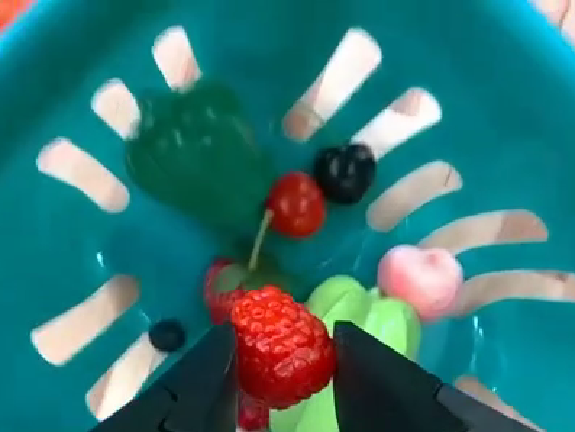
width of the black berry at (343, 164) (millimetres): 24
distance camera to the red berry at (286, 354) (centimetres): 9.8
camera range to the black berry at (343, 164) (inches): 7.2
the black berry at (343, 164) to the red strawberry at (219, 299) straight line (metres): 0.071
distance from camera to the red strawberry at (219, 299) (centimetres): 17.4
